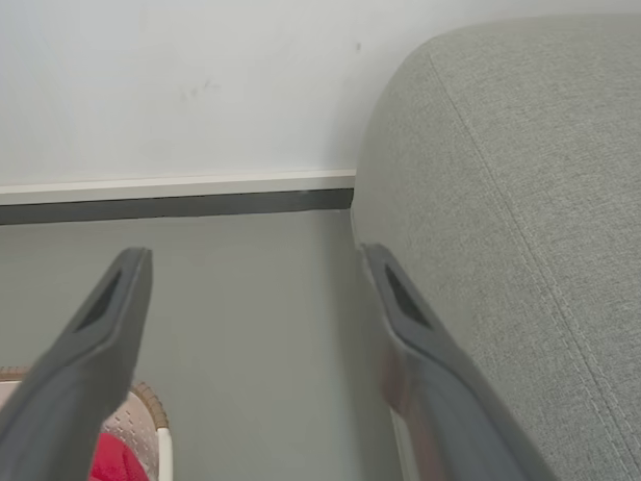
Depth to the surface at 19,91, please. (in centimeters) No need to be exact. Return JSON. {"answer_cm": 54}
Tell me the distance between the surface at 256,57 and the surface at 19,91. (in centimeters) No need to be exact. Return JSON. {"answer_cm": 28}
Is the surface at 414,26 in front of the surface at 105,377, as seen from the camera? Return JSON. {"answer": false}
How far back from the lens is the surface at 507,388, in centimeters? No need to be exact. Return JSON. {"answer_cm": 27}
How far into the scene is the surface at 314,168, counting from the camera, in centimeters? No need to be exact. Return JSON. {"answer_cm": 68}
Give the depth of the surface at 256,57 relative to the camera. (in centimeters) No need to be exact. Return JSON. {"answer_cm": 55}
